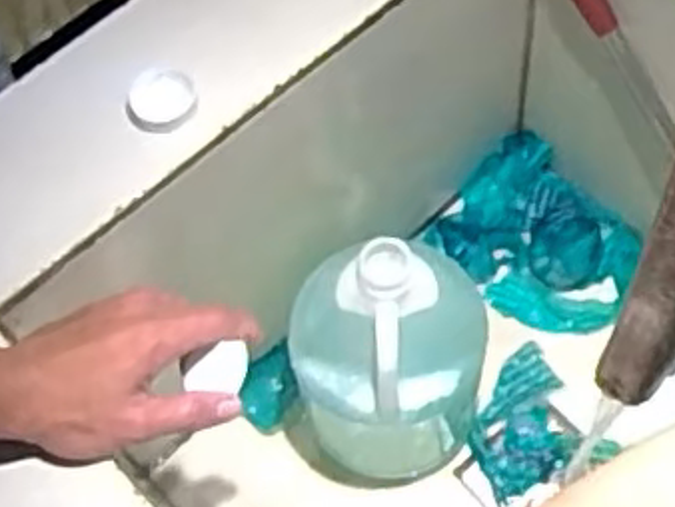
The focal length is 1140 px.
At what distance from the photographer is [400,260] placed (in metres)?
0.786

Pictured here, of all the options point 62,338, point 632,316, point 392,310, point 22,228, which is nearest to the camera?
point 632,316

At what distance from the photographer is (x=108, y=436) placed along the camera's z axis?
2.069 feet

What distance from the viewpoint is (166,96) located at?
74.3 centimetres

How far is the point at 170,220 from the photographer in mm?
816

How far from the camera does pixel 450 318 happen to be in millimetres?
858

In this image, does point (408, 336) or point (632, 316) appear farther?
point (408, 336)

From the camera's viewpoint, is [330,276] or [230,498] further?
[230,498]

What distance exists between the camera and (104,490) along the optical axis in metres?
0.646

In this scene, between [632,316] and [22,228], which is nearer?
[632,316]

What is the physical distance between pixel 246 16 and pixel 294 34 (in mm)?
35

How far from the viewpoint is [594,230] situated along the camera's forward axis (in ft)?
3.471

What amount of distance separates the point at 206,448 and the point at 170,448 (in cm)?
3.1

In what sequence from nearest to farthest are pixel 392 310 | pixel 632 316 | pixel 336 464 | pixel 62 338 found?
pixel 632 316
pixel 62 338
pixel 392 310
pixel 336 464

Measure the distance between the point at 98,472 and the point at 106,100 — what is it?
0.236m

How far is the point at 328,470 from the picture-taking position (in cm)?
100.1

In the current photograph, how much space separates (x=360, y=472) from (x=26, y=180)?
40.6 centimetres

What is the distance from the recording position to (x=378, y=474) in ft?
3.211

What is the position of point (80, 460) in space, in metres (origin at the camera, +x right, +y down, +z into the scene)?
(-0.139, 0.112, 0.649)

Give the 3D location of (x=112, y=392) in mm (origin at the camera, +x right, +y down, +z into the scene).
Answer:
(-118, 73, 629)

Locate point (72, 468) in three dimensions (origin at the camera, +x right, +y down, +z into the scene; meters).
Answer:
(-0.143, 0.117, 0.652)

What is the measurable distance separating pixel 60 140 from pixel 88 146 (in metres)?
0.018

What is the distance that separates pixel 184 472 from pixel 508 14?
0.485m
